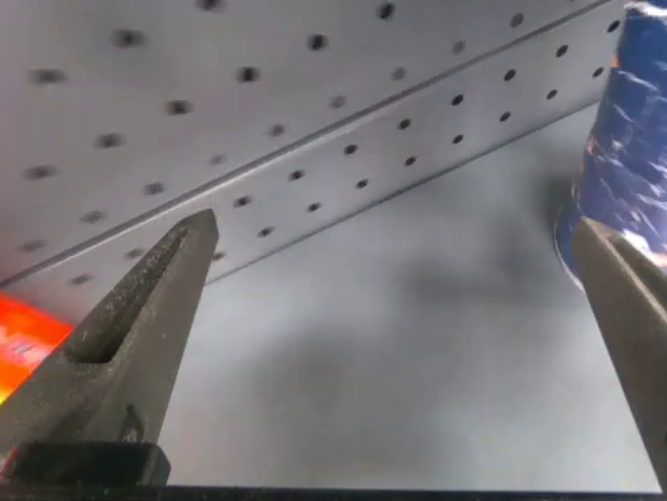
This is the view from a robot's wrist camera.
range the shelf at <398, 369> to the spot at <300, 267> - 0.067 m
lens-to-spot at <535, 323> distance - 0.178 m
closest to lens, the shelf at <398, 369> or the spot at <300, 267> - the shelf at <398, 369>
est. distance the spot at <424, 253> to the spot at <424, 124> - 0.057 m
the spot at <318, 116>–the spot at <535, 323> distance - 0.117 m
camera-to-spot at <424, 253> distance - 0.205 m
